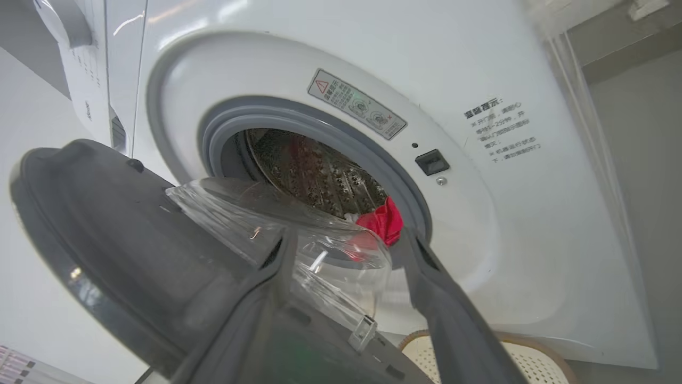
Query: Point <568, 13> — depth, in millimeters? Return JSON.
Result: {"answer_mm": 121}
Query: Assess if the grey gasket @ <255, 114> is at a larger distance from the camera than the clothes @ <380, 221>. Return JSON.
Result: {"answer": false}
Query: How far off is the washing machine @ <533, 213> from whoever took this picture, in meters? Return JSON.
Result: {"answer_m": 0.198}
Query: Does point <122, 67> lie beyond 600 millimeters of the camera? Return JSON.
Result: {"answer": false}
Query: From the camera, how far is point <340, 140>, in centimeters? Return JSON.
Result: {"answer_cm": 24.0}
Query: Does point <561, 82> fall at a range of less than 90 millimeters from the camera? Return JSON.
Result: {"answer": false}
